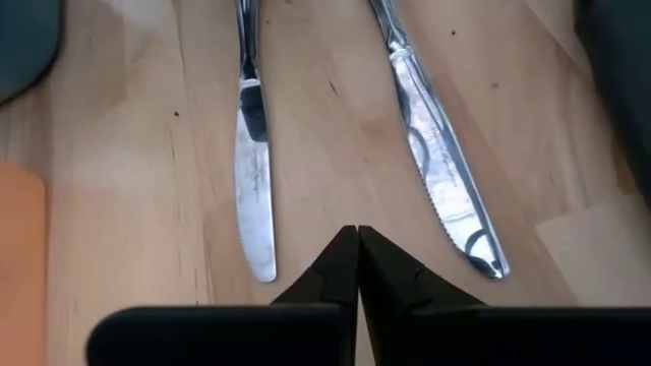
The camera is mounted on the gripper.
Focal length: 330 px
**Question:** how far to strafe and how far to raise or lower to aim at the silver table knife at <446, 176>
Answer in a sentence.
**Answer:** Centering the claw on the silver table knife at <446, 176> means moving it 37 mm to the right and 14 mm up.

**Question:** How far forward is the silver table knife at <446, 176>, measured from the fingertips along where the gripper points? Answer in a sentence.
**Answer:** Along where the gripper points, the separation between its tips and the silver table knife at <446, 176> is 28 mm.

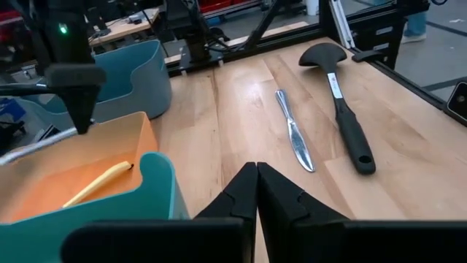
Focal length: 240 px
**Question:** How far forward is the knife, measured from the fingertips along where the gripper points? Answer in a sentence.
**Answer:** Along where the gripper points, the separation between its tips and the knife is 247 mm.

